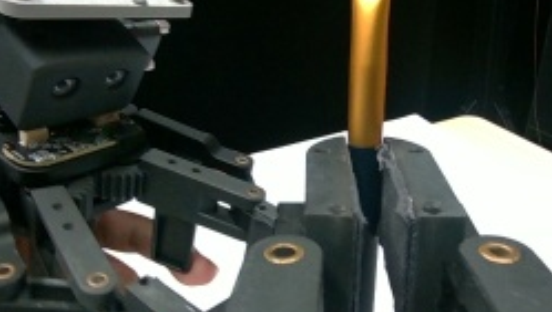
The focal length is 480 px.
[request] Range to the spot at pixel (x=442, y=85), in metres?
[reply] Approximately 1.616 metres.
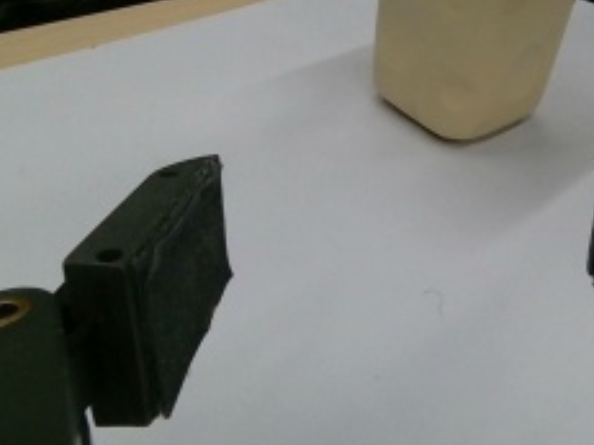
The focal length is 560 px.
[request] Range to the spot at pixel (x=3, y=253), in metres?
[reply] Approximately 0.245 metres.
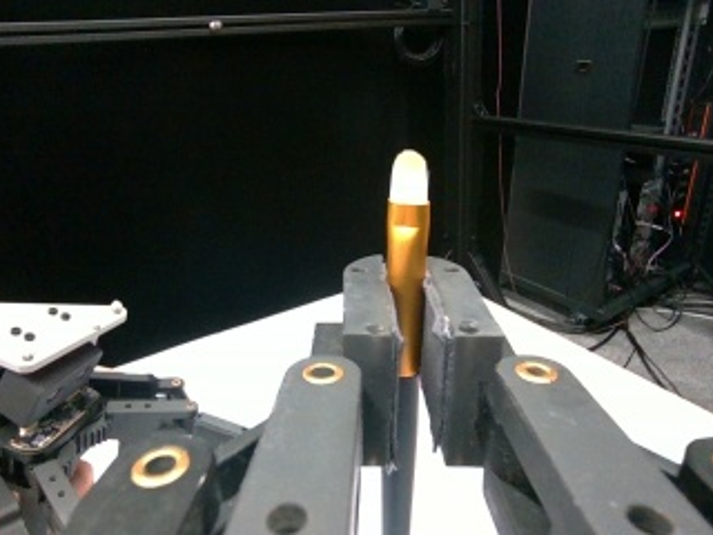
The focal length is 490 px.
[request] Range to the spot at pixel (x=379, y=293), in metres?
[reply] Approximately 0.092 metres.
